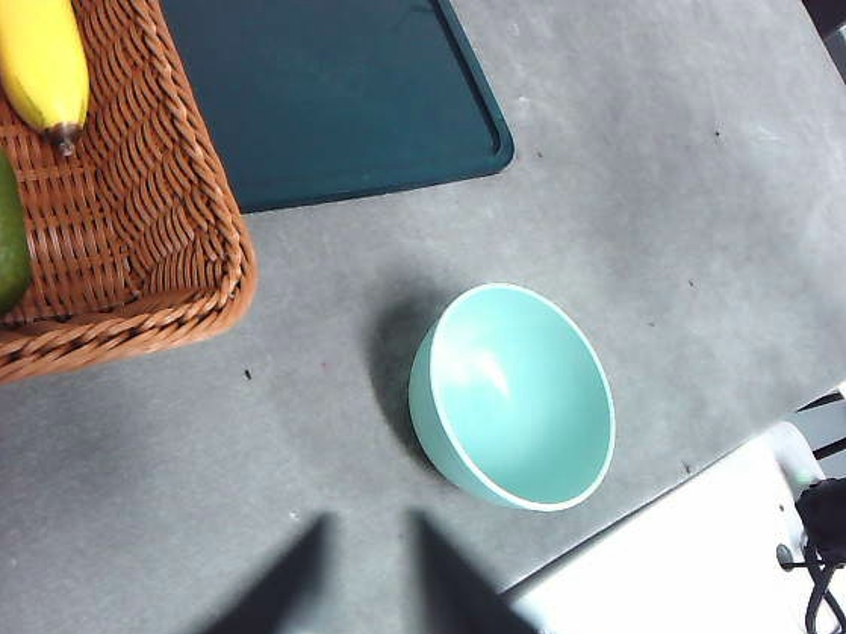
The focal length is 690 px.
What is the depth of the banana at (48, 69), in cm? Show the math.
Actual span ≈ 3.6 cm
Edge pixels: (1, 85), (85, 57)
Apparent span = √((85 − 1)² + (85 − 57)²) = 89 px
Depth = focal length × actual span / apparent span = 690 × 3.6 / 89 = 27.9 cm
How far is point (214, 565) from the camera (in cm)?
30.0
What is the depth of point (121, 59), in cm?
30.5
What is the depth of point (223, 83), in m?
0.39
